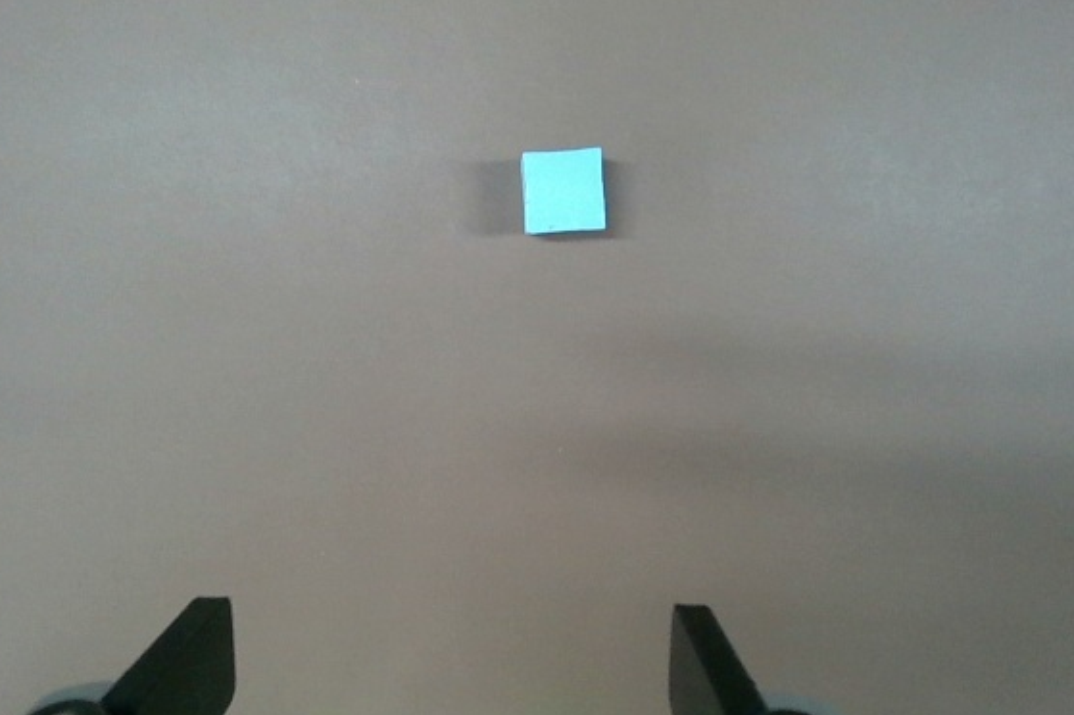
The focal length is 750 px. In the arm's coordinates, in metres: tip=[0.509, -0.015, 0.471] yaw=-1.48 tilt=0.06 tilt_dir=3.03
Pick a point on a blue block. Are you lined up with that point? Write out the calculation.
Blue block: pixel (563, 183)
Spot straight below the gripper: (494, 357)
Gap right in the image ≈ 0.055 m
Gap up in the image ≈ 0.137 m
Image right, in the arm's axes = (cos(yaw), sin(yaw)) = (cos(-1.48), sin(-1.48)) = (0.091, -0.996)
Image up, in the arm's axes = (-sin(yaw), cos(yaw)) = (0.996, 0.091)
Move = gap right × image right + gap up × image up = 0.055 × (0.091, -0.996) + 0.137 × (0.996, 0.091) = (0.141, -0.042) m
New position = tip + move = (0.509, -0.015) + (0.141, -0.042) = (0.650, -0.057) m
Length of the move = √(0.141² + (-0.042)²) = 0.147 m
Lined up (within 0.02 m)? 0.147 ≥ 0.02, so no
